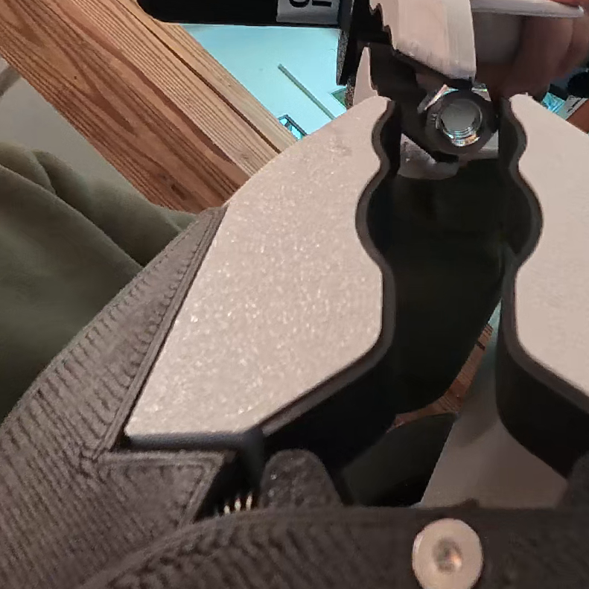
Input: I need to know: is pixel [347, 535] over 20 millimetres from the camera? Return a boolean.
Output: true
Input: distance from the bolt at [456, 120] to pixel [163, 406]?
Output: Approximately 85 millimetres.
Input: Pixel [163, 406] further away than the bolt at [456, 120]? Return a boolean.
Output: false
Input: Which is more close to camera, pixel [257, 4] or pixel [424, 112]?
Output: Pixel [424, 112], by the look of it.
